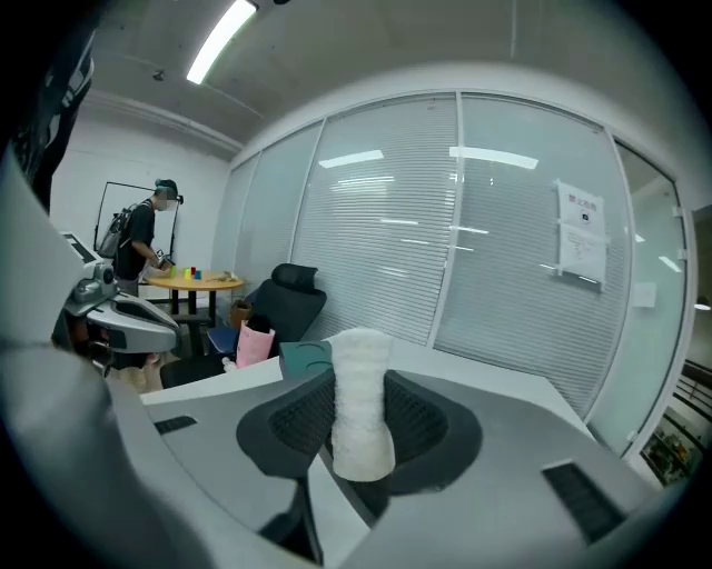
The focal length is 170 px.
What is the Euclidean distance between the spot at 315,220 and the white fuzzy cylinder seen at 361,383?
about 125.3 centimetres
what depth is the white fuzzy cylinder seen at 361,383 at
about 9.2 centimetres
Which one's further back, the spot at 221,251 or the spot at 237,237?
the spot at 221,251
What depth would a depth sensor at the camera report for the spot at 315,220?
about 117.1 centimetres
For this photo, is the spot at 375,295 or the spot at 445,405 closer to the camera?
the spot at 445,405
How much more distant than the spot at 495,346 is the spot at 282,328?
about 25.9 centimetres
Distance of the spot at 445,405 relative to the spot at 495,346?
about 89.9 centimetres
